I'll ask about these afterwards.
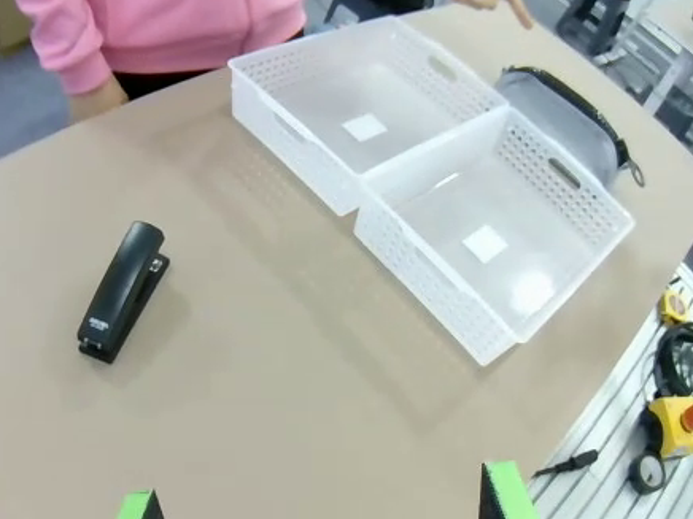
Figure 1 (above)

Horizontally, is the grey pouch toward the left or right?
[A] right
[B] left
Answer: [A] right
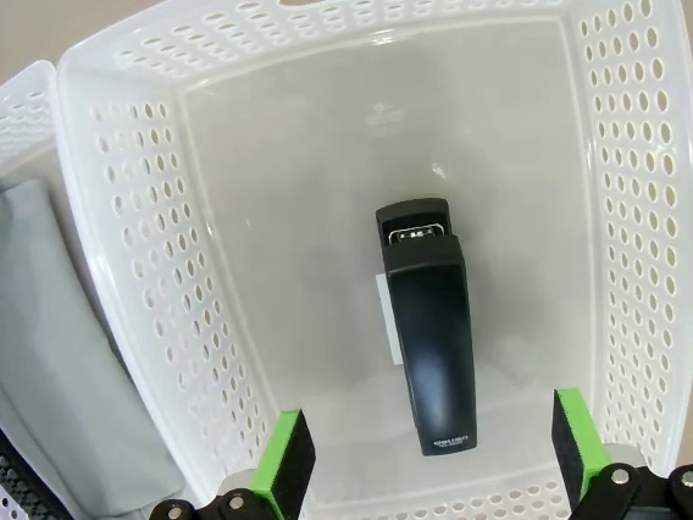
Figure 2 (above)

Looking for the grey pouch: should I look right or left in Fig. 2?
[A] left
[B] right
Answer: [A] left
